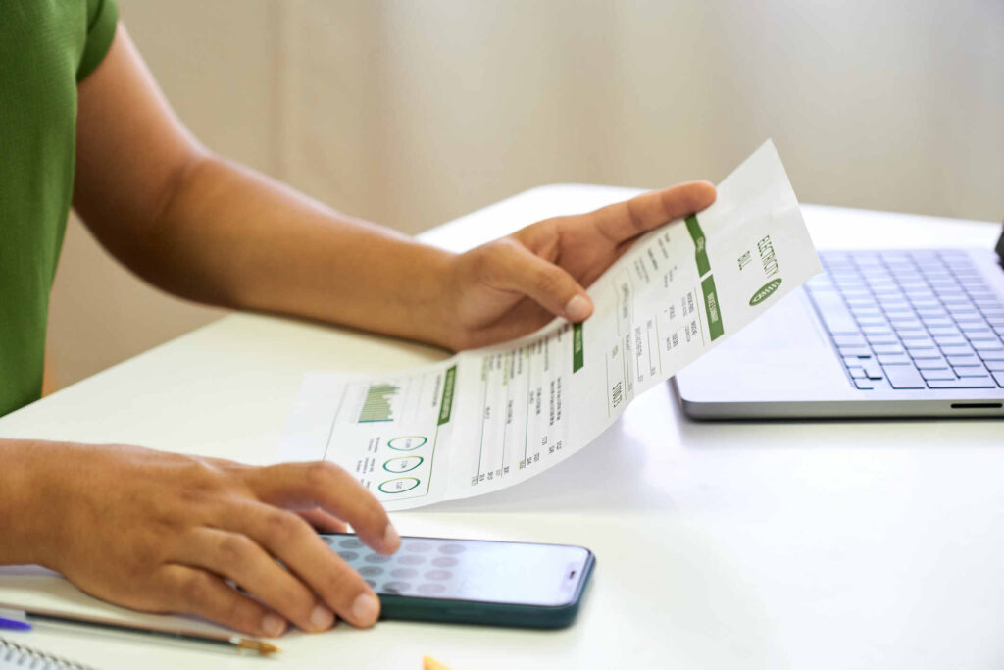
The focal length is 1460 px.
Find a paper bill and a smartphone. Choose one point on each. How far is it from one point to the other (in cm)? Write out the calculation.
Paper bill: pixel (565, 359), depth ≈ 73.4 cm
Smartphone: pixel (474, 581), depth ≈ 59.0 cm
Gap in the image plane ≈ 9.7 cm
Depth gap = 73.4 − 59.0 = 14.4 cm
Straight-line distance = √(gap in the image plane² + depth gap²) = √(9.7² + 14.4²) = 17.4 cm
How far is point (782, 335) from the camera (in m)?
0.783
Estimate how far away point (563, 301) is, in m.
0.757
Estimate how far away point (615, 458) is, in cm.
69.6
